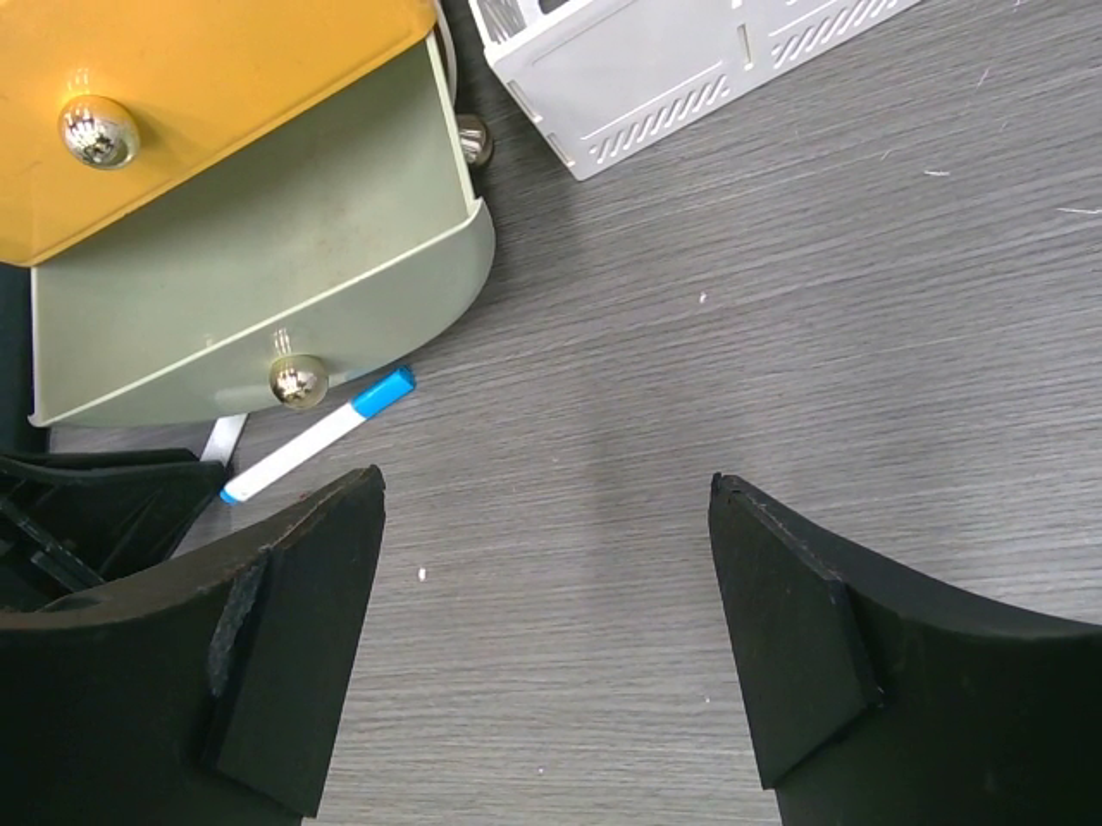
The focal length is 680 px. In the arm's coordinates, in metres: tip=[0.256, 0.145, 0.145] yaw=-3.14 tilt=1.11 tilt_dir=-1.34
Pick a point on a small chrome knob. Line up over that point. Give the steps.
Small chrome knob: pixel (100, 136)
Going straight down, the gripper lands at: (681, 515)
Error right in the image ~ -0.151 m
Error up in the image ~ 0.116 m
Image right, in the arm's axes = (cos(yaw), sin(yaw)) = (cos(-3.14), sin(-3.14)) = (-1.000, -0.002)
Image up, in the arm's axes = (-sin(yaw), cos(yaw)) = (0.002, -1.000)
Move = error right * image right + error up * image up = -0.151 * (-1.000, -0.002) + 0.116 * (0.002, -1.000) = (0.151, -0.116) m
New position = tip + move = (0.256, 0.145) + (0.151, -0.116) = (0.407, 0.029) m
Length of the move = sqrt(0.151**2 + (-0.116)**2) = 0.190 m
Already lined up (within 0.02 m)? 0.190 >= 0.02, so no
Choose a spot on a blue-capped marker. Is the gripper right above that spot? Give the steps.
Blue-capped marker: pixel (400, 382)
Going straight down, the gripper lands at: (681, 515)
Error right in the image ~ -0.127 m
Error up in the image ~ 0.061 m
Image right, in the arm's axes = (cos(yaw), sin(yaw)) = (cos(-3.14), sin(-3.14)) = (-1.000, -0.002)
Image up, in the arm's axes = (-sin(yaw), cos(yaw)) = (0.002, -1.000)
Move = error right * image right + error up * image up = -0.127 * (-1.000, -0.002) + 0.061 * (0.002, -1.000) = (0.127, -0.061) m
New position = tip + move = (0.256, 0.145) + (0.127, -0.061) = (0.383, 0.084) m
Length of the move = sqrt(0.127**2 + (-0.061)**2) = 0.141 m
Lined up (within 0.02 m)? 0.141 >= 0.02, so no
